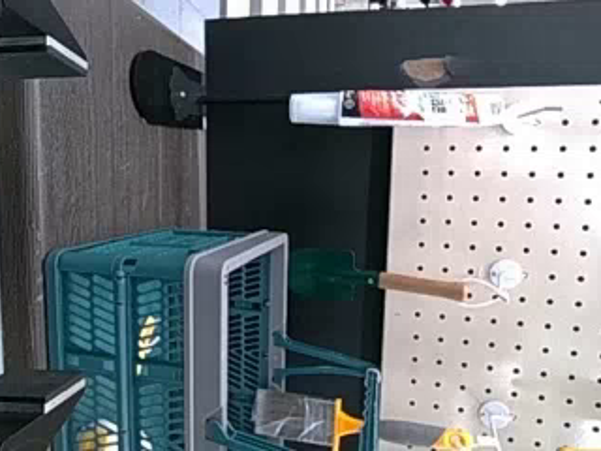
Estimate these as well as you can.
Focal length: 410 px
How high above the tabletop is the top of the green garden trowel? 33.8 cm
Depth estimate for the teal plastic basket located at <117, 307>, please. 31.7 cm
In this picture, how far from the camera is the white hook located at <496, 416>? 48.2 cm
